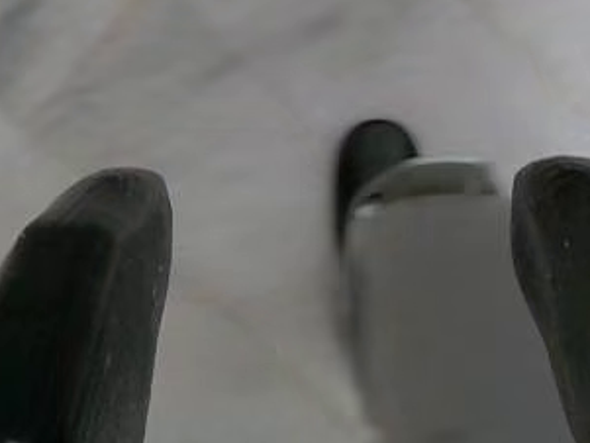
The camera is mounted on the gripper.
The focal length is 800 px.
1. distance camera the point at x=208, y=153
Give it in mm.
It's 652 mm away.
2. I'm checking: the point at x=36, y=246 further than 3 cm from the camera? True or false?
true
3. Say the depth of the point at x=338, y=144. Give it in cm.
Around 65.1 cm.
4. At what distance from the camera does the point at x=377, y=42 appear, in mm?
I'd say 634 mm.
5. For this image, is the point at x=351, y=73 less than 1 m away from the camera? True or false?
true
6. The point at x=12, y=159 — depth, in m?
0.663 m, roughly.
